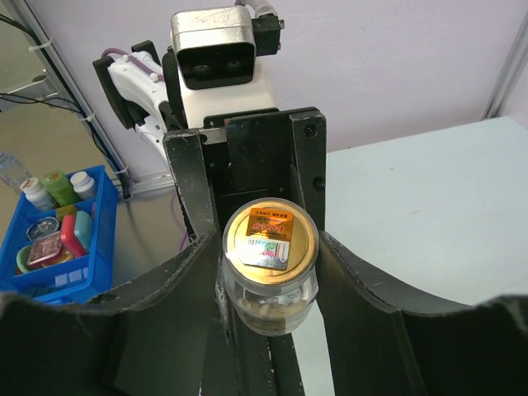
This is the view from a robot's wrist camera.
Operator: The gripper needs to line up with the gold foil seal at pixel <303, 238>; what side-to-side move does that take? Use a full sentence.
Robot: The left/right gap between the gripper fingers and the gold foil seal at pixel <303, 238> measures 1.6cm right.
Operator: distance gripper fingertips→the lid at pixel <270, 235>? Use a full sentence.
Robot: The straight-line distance between the gripper tips and the lid at pixel <270, 235> is 1.7cm.
